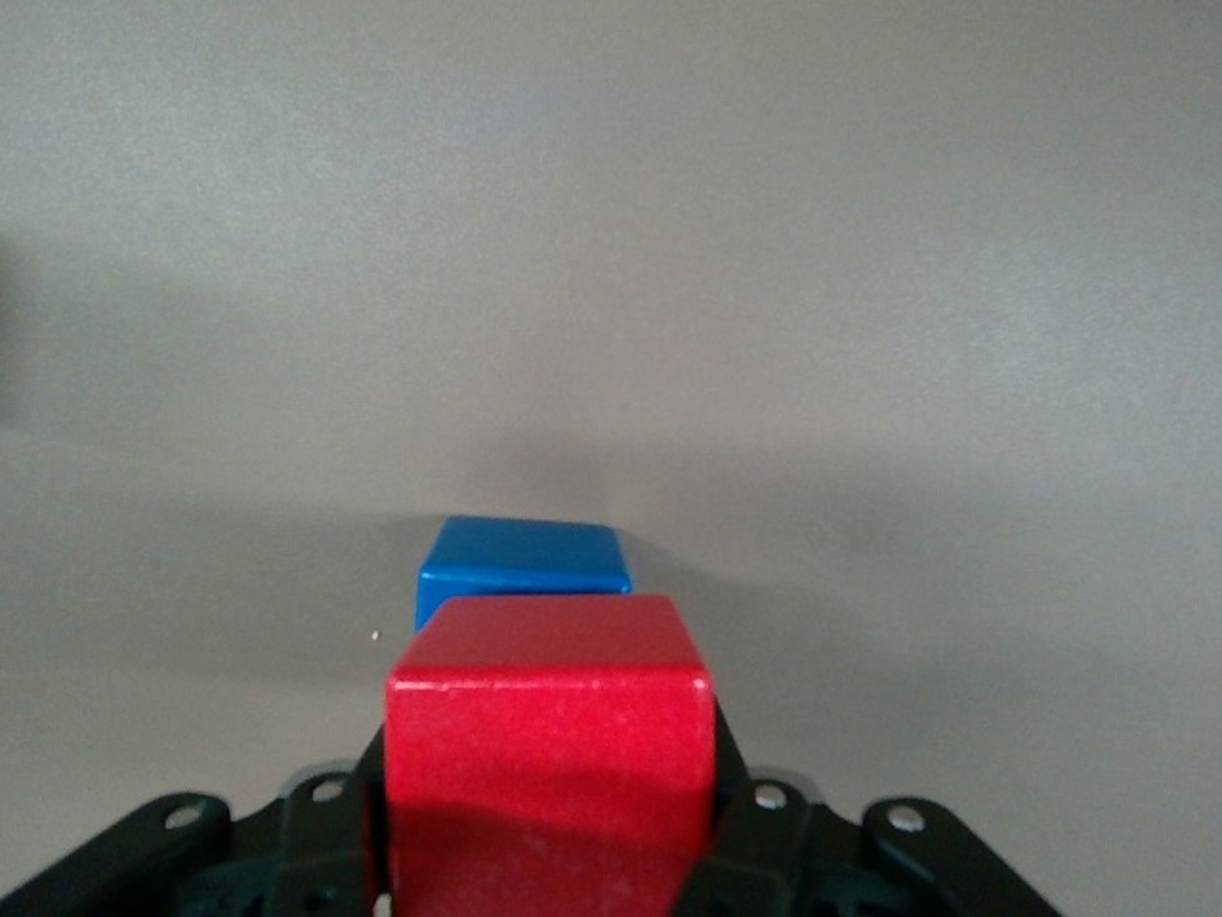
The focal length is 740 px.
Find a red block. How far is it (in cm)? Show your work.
Pixel: (548, 717)
Opposite edges: (386, 755), (713, 755)
Apparent size = 713 - 386 = 327 px
Physical size ≈ 5.2 cm
Distance = focal length × physical size / apparent size = 740 × 5.2 / 327 = 11.8 cm
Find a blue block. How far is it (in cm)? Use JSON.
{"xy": [482, 554], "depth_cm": 18.1}
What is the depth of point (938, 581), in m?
0.230
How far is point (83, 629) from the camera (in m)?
0.214
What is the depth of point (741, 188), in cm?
20.5
